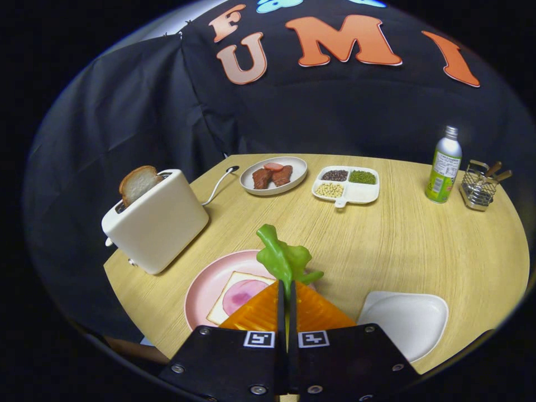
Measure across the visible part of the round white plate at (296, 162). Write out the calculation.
Physical size ~ 20.6 cm
Opposite edges: (241, 184), (306, 168)
Size in the image = sqrt((306 - 241)**2 + (184 - 168)**2) = 67 px
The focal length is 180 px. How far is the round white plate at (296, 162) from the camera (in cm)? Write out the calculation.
Depth = focal length * physical size / size in the image = 180 * 20.6 / 67 = 55.3 cm
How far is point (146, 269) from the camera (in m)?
0.274
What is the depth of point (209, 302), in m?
0.234
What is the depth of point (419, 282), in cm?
20.8
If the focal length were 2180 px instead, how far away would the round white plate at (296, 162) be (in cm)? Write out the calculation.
Depth = focal length * physical size / size in the image = 2180 * 20.6 / 67 = 670.3 cm
